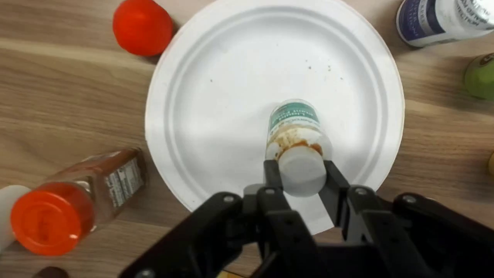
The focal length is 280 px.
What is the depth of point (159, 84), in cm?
23.5
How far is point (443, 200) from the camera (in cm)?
27.1
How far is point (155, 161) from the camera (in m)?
0.26
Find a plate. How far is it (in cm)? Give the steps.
Pixel: (227, 92)
Endpoints: (145, 112), (401, 84)
Span in pixels = sqrt((401 - 145)^2 + (112 - 84)^2) = 258 px
Real span: about 21.3 cm
Depth = focal length * real span / span in pixels = 280 * 21.3 / 258 = 23.1 cm
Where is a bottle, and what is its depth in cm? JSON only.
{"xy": [295, 126], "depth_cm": 17.6}
